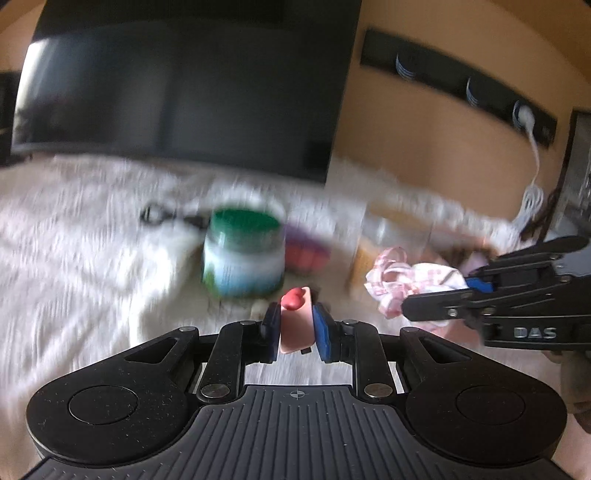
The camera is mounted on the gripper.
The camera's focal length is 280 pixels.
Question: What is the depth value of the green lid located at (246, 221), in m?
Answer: 0.253 meters

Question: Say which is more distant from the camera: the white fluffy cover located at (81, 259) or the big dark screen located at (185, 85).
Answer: the big dark screen

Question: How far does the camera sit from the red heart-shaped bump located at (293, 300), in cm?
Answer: 13.5 centimeters

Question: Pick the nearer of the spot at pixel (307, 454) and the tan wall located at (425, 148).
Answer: the spot at pixel (307, 454)

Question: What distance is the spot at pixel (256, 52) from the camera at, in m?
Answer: 0.330 meters

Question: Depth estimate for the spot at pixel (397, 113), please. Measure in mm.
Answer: 457 millimeters

